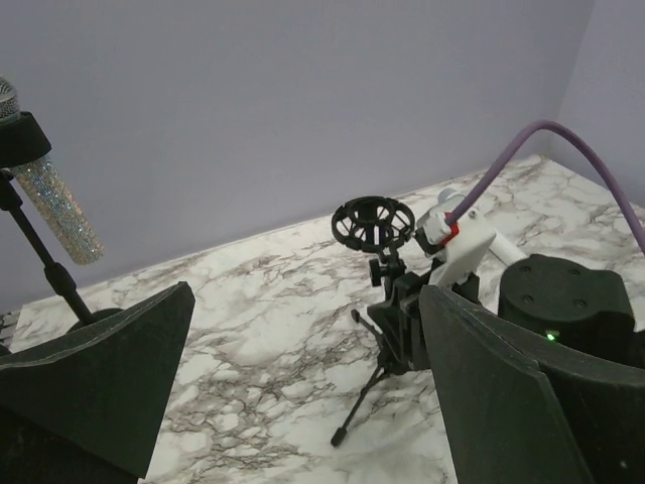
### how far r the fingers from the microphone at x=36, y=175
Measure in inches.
Approx. 16.6 inches

